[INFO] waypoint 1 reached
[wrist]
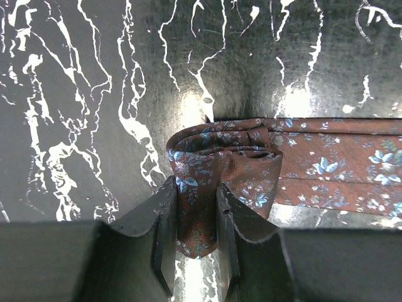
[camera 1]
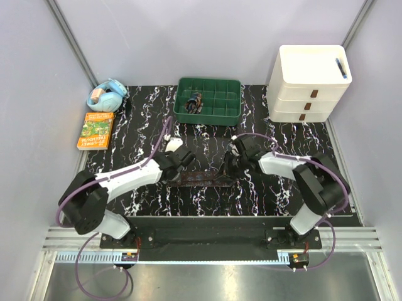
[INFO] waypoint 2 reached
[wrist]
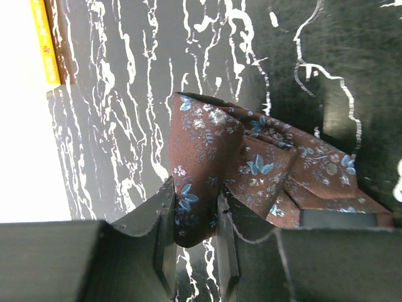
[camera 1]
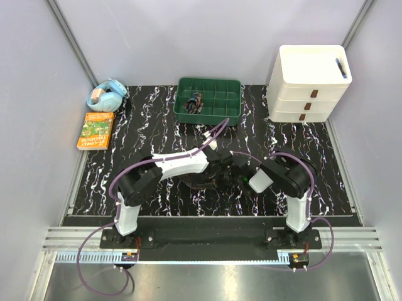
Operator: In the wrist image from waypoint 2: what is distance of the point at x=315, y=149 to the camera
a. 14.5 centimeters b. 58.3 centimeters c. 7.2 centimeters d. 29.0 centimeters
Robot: a
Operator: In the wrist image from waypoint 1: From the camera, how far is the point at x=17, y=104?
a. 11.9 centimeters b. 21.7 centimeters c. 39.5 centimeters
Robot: b
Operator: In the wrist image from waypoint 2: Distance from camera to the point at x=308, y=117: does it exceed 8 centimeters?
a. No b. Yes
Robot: b
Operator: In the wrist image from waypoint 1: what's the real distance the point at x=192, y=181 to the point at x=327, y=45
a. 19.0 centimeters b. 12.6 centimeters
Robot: b
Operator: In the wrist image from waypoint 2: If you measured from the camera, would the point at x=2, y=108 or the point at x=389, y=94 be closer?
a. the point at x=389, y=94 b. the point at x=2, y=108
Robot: a
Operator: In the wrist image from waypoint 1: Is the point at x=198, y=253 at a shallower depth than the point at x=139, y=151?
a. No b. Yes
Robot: b
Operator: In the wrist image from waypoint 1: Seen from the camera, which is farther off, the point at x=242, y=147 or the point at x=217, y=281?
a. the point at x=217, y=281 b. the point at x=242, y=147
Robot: a
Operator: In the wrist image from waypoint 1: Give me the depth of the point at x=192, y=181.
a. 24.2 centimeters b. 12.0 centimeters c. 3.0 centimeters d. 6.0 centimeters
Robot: b
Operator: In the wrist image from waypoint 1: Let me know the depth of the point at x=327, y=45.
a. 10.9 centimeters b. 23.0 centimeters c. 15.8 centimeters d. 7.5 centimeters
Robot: c
